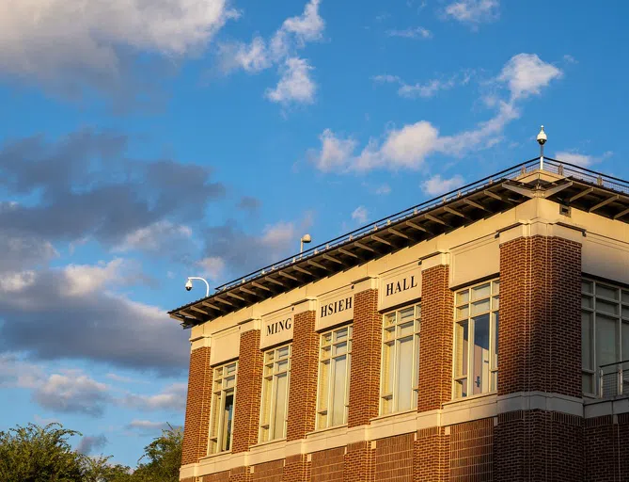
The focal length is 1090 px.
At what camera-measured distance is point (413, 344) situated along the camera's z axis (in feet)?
123

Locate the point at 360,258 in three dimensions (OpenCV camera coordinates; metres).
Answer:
(1.72, 0.65, 40.81)

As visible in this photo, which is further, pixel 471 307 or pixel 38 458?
pixel 38 458

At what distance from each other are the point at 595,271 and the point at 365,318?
8.92 meters

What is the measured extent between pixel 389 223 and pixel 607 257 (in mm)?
7725

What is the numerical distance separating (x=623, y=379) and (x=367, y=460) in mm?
9226

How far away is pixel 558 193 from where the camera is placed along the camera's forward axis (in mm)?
33656

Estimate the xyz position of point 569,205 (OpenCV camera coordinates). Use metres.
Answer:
(7.93, -1.10, 34.06)

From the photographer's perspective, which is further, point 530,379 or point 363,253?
point 363,253

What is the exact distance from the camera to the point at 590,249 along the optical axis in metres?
34.2

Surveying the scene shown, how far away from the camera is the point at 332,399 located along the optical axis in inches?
1617

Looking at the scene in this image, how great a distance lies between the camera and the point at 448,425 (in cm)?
3453

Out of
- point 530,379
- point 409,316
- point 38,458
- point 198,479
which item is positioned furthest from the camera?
point 38,458

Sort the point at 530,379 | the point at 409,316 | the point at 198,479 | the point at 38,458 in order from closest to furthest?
the point at 530,379
the point at 409,316
the point at 198,479
the point at 38,458

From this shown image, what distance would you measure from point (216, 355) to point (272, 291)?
479cm

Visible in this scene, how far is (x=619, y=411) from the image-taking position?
31.2 metres

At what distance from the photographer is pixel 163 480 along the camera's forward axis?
79.2m

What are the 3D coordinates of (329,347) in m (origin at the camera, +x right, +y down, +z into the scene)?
(0.58, 4.08, 41.88)

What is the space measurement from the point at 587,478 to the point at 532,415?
244 cm

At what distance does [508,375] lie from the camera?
32719 millimetres

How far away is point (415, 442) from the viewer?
35531mm

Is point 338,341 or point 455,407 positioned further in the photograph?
point 338,341

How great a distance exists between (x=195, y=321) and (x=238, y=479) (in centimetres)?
899
